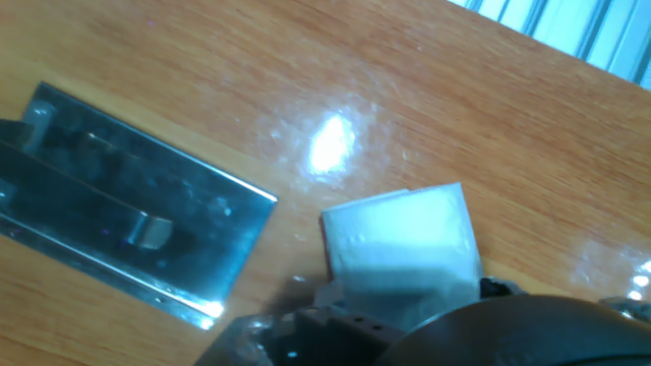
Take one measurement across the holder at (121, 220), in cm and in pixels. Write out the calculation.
Physical size ≈ 9.7 cm
Edges: (84, 272), (150, 135)
Apparent size = √((150 − 84)² + (272 − 135)²) = 152 px
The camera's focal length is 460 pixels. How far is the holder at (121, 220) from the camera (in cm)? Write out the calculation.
Distance = focal length × physical size / apparent size = 460 × 9.7 / 152 = 29.4 cm
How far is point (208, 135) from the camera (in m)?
0.308
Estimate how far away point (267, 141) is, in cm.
31.0
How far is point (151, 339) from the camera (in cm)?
29.7
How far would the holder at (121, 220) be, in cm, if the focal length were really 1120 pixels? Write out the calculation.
Distance = focal length × physical size / apparent size = 1120 × 9.7 / 152 = 71.5 cm
